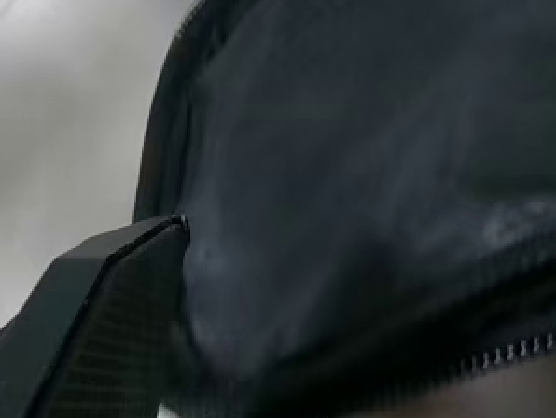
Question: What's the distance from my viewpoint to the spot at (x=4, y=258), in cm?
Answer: 21.8 cm or so.

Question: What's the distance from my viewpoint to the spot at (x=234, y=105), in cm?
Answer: 15.0 cm or so.

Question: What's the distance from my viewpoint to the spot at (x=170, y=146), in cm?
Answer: 16.0 cm or so.

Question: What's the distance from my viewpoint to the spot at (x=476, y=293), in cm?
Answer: 8.3 cm or so.

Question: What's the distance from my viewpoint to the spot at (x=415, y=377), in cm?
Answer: 9.1 cm or so.

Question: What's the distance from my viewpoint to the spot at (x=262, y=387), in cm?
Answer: 10.7 cm or so.

